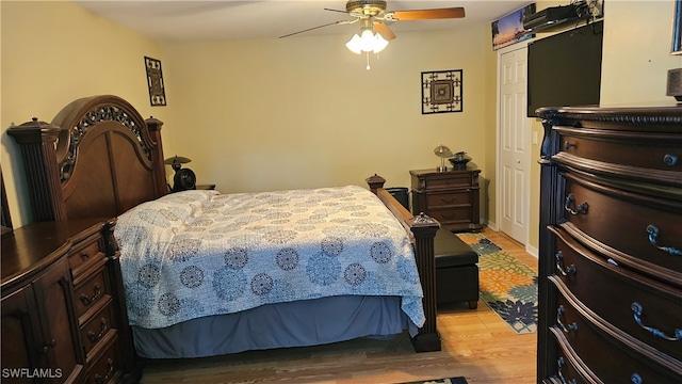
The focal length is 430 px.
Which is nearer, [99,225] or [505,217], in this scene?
[99,225]

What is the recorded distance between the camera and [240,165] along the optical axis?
17.0 feet

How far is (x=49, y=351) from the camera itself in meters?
1.58

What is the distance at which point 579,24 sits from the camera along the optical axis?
318 cm

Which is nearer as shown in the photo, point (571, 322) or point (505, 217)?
point (571, 322)

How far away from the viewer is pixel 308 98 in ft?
16.7

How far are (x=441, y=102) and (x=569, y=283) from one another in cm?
413

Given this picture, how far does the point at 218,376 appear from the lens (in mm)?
2512

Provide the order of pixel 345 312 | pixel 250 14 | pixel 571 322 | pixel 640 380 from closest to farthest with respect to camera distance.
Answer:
1. pixel 640 380
2. pixel 571 322
3. pixel 345 312
4. pixel 250 14

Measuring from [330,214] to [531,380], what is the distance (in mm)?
1590

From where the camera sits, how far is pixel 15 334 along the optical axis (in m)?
1.45

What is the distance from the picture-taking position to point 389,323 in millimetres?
2598

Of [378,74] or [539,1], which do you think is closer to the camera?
[539,1]

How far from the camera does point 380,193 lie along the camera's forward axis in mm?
3893

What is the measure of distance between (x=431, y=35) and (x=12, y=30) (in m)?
4.03

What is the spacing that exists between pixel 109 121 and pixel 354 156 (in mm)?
2823

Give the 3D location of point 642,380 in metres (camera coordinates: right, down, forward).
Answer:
(0.72, 0.45, 1.02)

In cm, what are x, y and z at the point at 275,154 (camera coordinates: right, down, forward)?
(-79, -46, 518)

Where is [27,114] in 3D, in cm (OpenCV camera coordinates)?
(-180, -44, 246)

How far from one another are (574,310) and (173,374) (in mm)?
2236

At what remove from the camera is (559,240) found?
136cm

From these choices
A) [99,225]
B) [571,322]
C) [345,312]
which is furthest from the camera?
[345,312]

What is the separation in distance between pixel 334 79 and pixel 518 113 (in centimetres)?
209
